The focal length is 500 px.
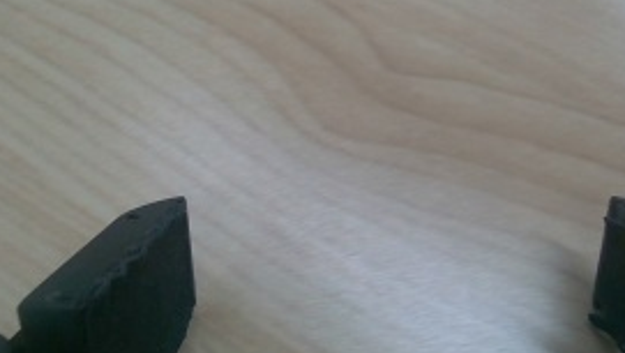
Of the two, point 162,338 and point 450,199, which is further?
point 450,199

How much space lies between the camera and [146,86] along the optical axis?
138 millimetres

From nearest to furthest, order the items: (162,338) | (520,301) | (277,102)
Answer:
(162,338), (520,301), (277,102)

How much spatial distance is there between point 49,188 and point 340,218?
7.0cm

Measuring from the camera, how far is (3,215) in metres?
0.122

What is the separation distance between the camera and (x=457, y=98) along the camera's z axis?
126 mm

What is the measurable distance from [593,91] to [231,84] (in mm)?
94

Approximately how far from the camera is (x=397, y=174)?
0.117 metres

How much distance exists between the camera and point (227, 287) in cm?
10.7

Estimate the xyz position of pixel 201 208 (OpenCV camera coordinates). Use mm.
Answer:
(-25, 8, 118)

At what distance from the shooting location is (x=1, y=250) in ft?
0.384

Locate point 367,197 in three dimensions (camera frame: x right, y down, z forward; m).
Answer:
(0.013, 0.005, 0.115)

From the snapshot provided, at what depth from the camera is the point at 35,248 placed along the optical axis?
117 mm

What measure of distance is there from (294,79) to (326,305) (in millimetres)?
61

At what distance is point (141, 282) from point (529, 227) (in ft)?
0.263

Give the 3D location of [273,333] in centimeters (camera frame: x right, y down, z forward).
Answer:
(-0.8, 3.2, 10.2)

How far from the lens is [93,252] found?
0.241 ft

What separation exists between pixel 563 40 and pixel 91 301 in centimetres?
12.9

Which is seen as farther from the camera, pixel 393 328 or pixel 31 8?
pixel 31 8

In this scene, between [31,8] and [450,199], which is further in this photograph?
[31,8]

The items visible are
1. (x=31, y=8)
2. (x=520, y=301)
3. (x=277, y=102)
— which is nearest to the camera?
(x=520, y=301)

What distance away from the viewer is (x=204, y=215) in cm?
11.7

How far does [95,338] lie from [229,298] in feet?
0.146
